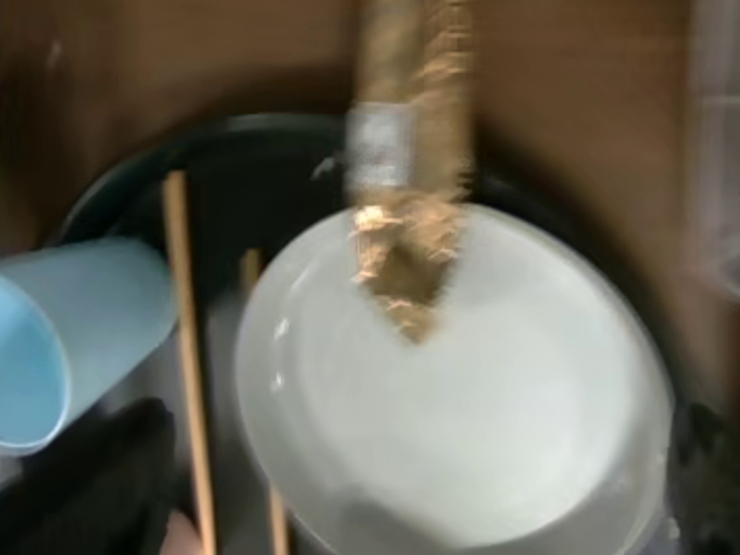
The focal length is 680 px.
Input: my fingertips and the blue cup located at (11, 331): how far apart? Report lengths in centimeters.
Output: 27.0
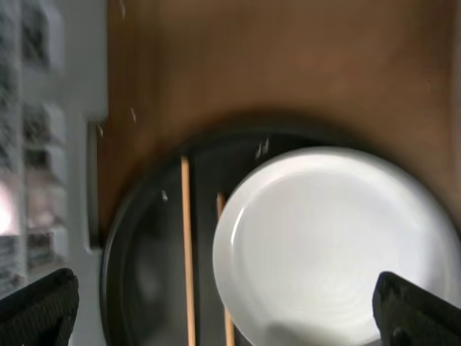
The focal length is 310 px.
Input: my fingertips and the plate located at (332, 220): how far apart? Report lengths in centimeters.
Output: 19.3
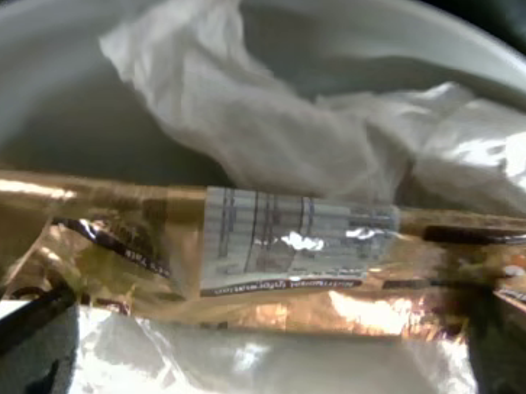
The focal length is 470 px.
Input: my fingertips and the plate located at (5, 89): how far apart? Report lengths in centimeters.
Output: 6.7
